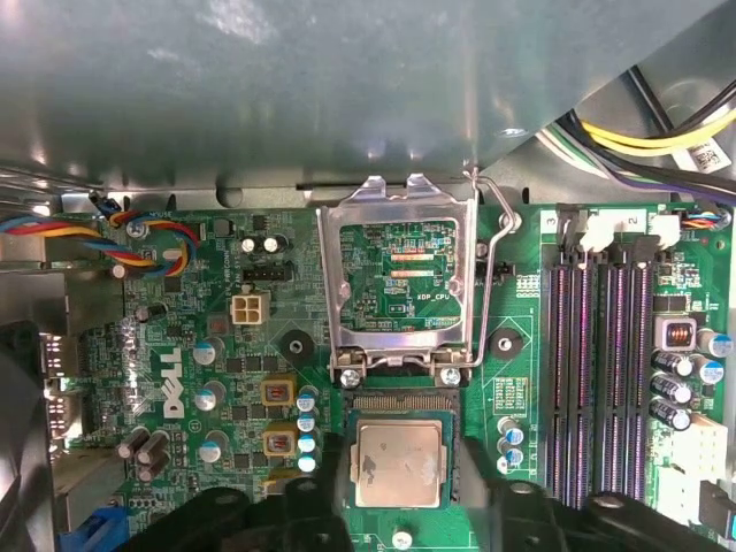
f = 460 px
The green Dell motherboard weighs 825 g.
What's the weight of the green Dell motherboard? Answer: The motherboard weighs 825 g.
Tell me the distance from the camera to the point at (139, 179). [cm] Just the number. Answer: 14.4
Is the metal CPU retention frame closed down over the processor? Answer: No, the frame is flipped open above the processor.
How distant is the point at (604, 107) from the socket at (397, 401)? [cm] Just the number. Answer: 13.1
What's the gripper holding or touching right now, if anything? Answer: Nothing clearly visible in its grip
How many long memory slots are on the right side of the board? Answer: There are four memory slots.
